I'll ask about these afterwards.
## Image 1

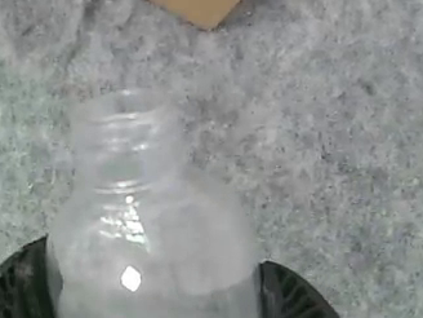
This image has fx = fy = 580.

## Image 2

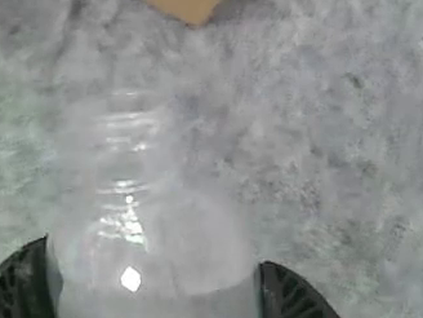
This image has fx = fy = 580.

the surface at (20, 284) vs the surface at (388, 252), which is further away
The surface at (388, 252).
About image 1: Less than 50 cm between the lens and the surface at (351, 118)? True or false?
True.
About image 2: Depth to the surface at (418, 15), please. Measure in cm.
~20.7 cm.
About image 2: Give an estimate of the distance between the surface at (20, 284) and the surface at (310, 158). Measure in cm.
~10.6 cm.
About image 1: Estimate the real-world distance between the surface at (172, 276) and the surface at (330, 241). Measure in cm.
~7.5 cm.
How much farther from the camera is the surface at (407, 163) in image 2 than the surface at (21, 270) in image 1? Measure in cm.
7.7 cm.
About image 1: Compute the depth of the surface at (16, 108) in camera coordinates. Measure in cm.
~16.5 cm.
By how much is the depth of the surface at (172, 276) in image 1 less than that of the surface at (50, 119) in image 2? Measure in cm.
4.1 cm.
